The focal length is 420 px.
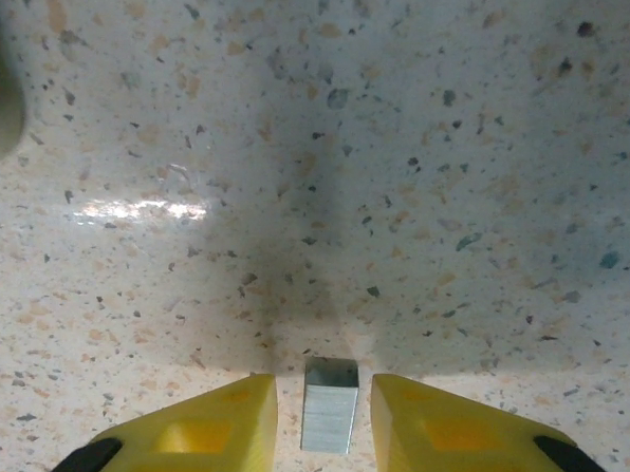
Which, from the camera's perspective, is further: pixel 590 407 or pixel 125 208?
pixel 590 407

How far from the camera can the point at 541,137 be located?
6.9cm

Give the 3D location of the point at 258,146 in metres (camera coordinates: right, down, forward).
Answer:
(-0.010, -0.016, 0.072)

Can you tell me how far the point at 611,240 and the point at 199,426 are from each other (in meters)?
0.08

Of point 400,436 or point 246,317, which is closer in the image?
point 400,436

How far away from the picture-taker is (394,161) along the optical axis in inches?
2.85

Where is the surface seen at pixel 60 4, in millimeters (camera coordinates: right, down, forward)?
(-38, -35, 62)

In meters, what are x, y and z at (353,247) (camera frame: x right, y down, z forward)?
(0.008, 0.002, 0.081)

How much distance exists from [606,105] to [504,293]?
0.128ft

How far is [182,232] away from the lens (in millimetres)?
81

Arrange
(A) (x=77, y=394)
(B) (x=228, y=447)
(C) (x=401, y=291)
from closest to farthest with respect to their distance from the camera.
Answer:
1. (B) (x=228, y=447)
2. (C) (x=401, y=291)
3. (A) (x=77, y=394)

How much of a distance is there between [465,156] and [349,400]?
0.197 ft

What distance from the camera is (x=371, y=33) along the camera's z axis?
0.06 m

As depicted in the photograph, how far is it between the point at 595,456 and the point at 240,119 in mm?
127

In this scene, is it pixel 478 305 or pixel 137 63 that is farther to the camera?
pixel 478 305

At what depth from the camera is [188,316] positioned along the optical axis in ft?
0.30

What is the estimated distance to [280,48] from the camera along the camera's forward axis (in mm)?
64

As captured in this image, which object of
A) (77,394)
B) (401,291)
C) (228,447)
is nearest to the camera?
(228,447)

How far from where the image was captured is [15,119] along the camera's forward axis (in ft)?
0.22

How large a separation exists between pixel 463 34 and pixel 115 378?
10.7 cm

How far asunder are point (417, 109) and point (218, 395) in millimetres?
63

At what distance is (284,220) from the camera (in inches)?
3.11

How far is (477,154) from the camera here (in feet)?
0.23
